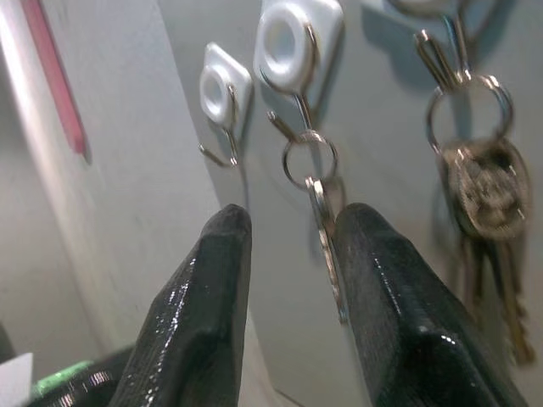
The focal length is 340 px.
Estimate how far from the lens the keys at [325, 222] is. 145 mm.
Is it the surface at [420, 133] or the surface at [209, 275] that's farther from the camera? The surface at [420, 133].
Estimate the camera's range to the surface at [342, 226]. 99 mm.
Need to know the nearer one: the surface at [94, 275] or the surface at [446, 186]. The surface at [446, 186].
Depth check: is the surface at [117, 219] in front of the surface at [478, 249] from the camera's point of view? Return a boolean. False
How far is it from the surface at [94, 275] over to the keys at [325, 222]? 980 mm.
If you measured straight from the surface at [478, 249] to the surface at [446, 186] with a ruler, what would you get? 20 mm.
